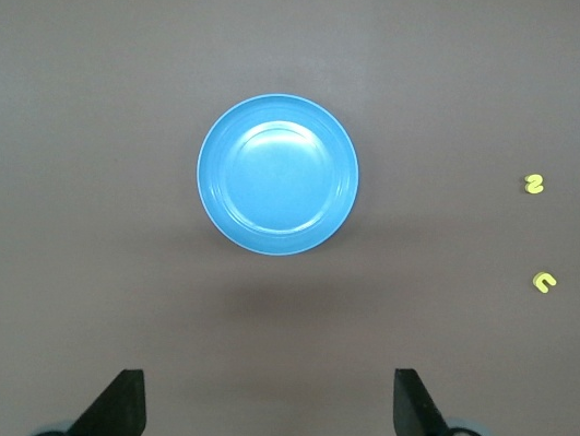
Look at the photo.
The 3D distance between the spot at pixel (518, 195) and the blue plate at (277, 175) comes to 31.2 centimetres.
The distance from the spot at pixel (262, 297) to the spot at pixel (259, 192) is 14.2 centimetres.
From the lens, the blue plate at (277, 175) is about 53.4 centimetres away.
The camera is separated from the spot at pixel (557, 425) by 59.6 centimetres.
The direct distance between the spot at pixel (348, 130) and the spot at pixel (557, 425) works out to 51.7 centimetres.
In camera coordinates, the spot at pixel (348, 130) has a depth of 52.9 centimetres.
